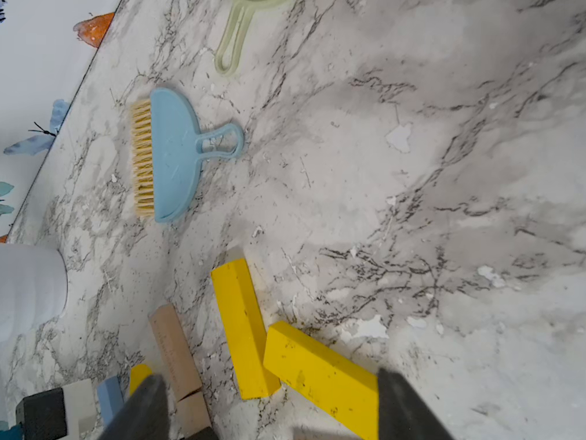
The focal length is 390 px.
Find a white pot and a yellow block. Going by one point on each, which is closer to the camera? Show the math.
White pot: at (17, 287), depth ≈ 48.0 cm
Yellow block: at (334, 383), depth ≈ 23.7 cm
Depths: 23.7 < 48.0
Closer: yellow block
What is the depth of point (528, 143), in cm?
18.2
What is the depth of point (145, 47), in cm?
40.6
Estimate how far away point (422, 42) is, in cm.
21.4
